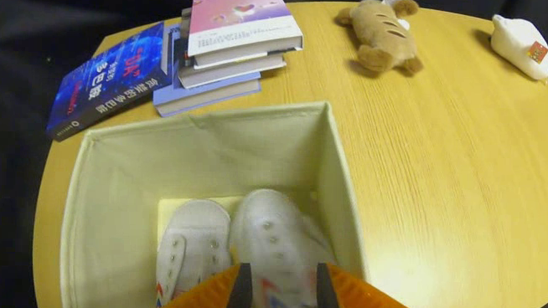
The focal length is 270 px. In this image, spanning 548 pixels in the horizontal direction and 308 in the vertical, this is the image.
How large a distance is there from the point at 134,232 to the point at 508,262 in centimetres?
47.2

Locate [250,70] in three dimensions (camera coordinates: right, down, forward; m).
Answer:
(-0.034, -0.136, 0.374)

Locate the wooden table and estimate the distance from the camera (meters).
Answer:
(475, 185), 0.312 meters

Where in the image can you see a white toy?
(521, 46)

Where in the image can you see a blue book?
(111,76)

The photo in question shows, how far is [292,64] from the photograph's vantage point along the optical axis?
0.44 m

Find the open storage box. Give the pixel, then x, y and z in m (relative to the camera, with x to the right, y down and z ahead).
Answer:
[108, 185], at (-0.147, 0.030, 0.211)

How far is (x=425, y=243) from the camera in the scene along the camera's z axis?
28.4 centimetres

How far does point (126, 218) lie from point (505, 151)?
53.3 centimetres

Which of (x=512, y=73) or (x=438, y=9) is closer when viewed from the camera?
(x=512, y=73)

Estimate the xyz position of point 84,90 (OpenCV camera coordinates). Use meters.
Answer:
(-0.328, -0.126, 0.381)

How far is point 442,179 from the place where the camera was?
32.3cm

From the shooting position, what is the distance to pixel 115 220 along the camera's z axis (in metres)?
0.21

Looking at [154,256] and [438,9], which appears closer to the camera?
[154,256]

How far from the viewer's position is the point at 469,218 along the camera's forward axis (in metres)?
0.29

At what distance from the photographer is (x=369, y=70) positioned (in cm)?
42.7

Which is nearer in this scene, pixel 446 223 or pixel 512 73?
pixel 446 223

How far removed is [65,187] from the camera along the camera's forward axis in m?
0.35

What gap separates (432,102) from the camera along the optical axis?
38.8cm

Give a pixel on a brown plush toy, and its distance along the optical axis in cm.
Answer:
(385, 36), 38.4 cm

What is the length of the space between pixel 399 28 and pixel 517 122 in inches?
11.73

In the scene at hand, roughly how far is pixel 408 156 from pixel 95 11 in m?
0.80
